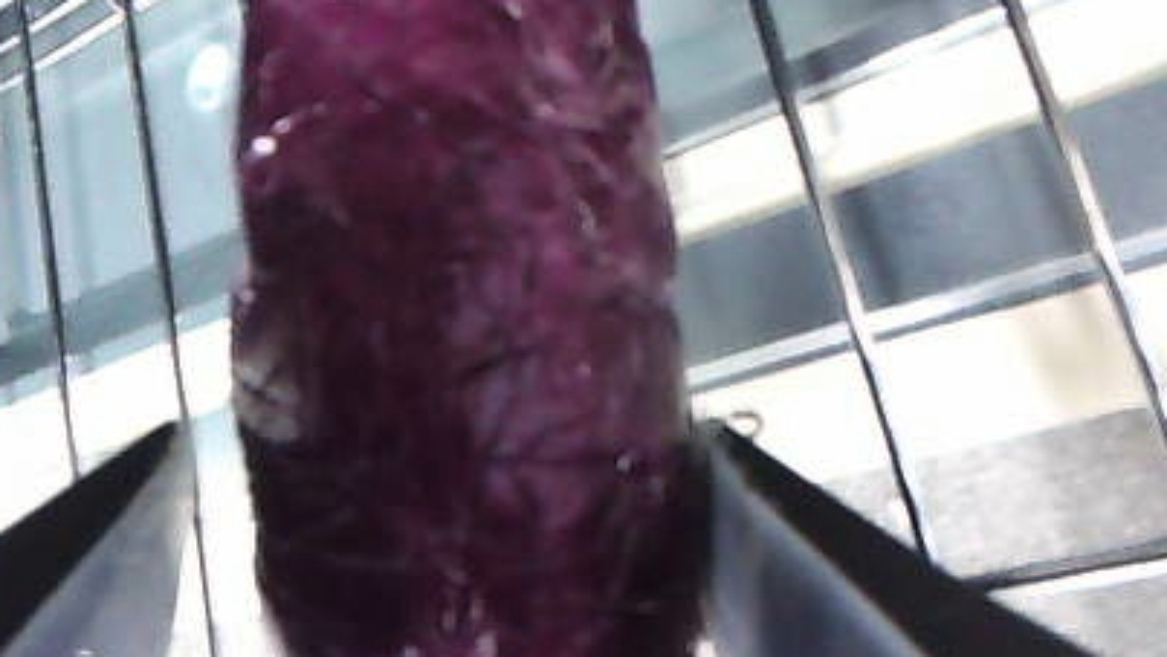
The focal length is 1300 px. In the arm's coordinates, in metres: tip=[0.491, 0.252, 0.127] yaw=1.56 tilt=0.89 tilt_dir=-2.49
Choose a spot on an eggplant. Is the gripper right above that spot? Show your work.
Eggplant: pixel (461, 235)
Spot straight below the gripper: (462, 515)
Gap right in the picture ~ 0.013 m
Gap up in the picture ~ 0.021 m
Picture right, in the arm's axes = (cos(yaw), sin(yaw)) = (cos(1.56), sin(1.56)) = (0.011, 1.000)
Picture up, in the arm's axes = (-sin(yaw), cos(yaw)) = (-1.000, 0.011)
Move = gap right * picture right + gap up * picture up = 0.013 * (0.011, 1.000) + 0.021 * (-1.000, 0.011) = (-0.021, 0.013) m
Goal = tip + move = (0.491, 0.252) + (-0.021, 0.013) = (0.470, 0.265) m
Distance to move = sqrt((-0.021)**2 + 0.013**2) = 0.025 m
Lined up (within 0.02 m)? 0.025 >= 0.02, so no
